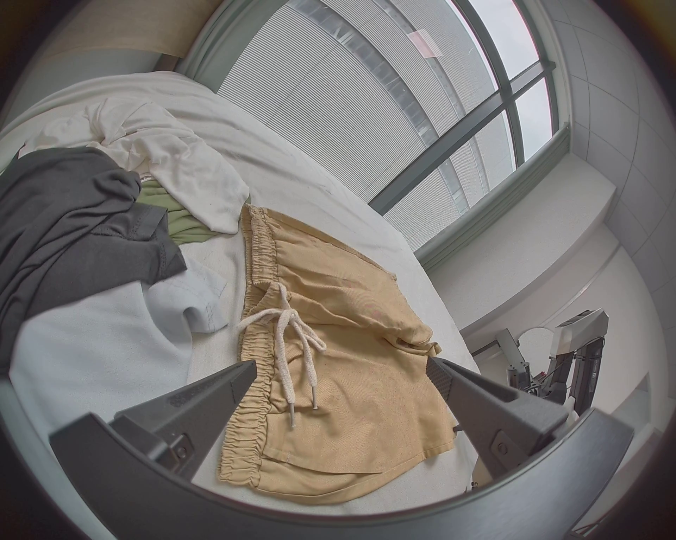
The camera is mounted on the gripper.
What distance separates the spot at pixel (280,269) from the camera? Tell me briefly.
Looks like 207 millimeters.
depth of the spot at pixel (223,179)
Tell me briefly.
Looks like 223 millimeters.
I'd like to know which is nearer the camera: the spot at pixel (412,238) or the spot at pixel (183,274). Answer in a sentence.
The spot at pixel (183,274) is the nearer one.
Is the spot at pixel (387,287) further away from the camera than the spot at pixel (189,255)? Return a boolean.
True
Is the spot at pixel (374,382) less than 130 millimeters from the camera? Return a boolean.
False
